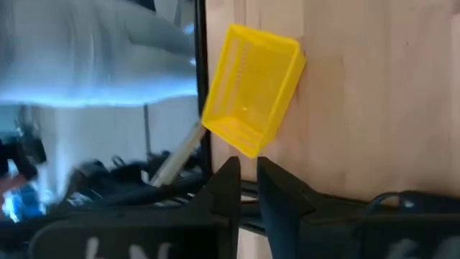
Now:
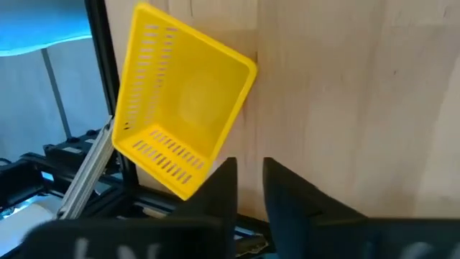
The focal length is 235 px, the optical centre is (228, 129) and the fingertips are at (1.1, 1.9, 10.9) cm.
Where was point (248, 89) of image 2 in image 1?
[296, 73]
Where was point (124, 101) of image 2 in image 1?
[213, 95]
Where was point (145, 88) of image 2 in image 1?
[227, 87]
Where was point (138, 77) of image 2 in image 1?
[224, 78]
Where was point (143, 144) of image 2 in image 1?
[223, 125]
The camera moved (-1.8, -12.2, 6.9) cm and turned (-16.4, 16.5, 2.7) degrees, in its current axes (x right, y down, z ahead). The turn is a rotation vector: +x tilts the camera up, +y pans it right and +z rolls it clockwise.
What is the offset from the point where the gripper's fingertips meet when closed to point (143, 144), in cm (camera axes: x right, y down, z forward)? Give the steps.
Same point in image 1: (223, 125)
Lens distortion: small
Corrected for the turn = (223, 125) rotated by (16.4, -16.5, -2.7) degrees = (149, 55)
Shift in y = 55 − 144 = -89 px
Pixels from centre = 55 − 129 = -74 px
Depth = (focal length × move down − pixels from centre × move ahead) ÷ shift = (235 × (-12.2) − (-74) × 6.9) ÷ (-89) = (-2867 − (-510.6)) ÷ (-89) = -2356.4 ÷ (-89) = 26.5 cm
Right of the camera = (x − centre x) × depth ÷ focal length = (143 − 228) × 26.5 ÷ 235 = -9.6 cm
Down from the camera = (y − centre y) × depth ÷ focal length = (144 − 129) × 26.5 ÷ 235 = 1.7 cm
Offset = (right, down, depth) − fingertips = (-9.6, 1.7, 26.5) − (1.1, 1.9, 10.9) = (-10.7, -0.2, 15.6) cm
Between the fingers? no
